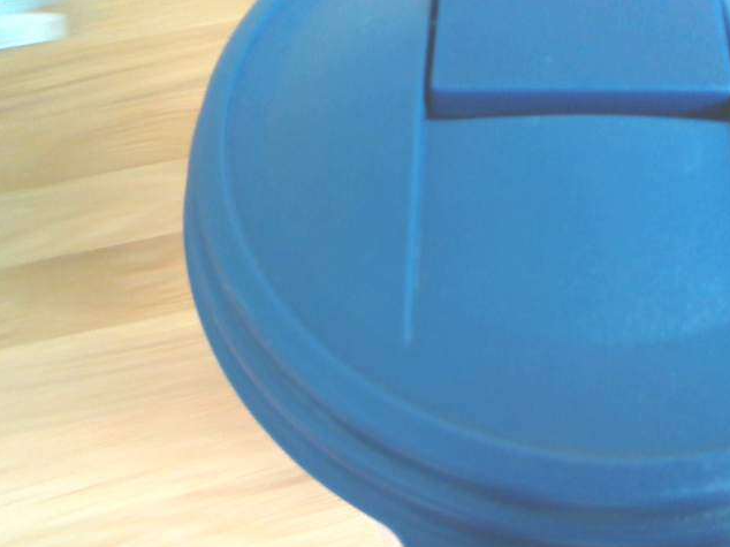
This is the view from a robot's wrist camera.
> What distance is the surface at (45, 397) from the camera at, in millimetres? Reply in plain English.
The surface at (45, 397) appears at a camera distance of 393mm.
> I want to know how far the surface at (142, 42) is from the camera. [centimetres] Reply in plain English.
From the lens, the surface at (142, 42) is about 48.2cm away.
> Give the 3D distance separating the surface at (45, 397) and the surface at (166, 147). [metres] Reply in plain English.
The surface at (45, 397) and the surface at (166, 147) are 0.168m apart.
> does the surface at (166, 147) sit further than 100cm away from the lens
No
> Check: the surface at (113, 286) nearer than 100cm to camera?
Yes
